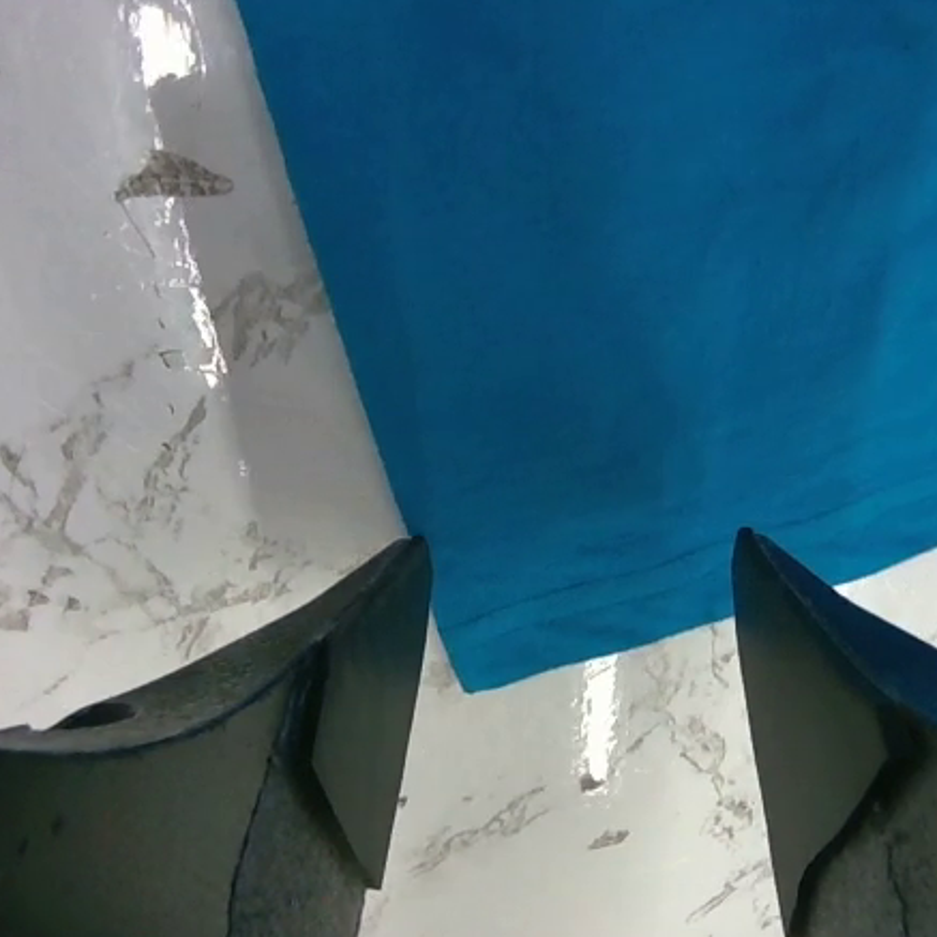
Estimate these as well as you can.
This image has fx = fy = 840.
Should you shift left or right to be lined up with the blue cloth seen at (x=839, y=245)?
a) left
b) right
b
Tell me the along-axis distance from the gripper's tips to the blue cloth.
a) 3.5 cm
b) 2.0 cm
a
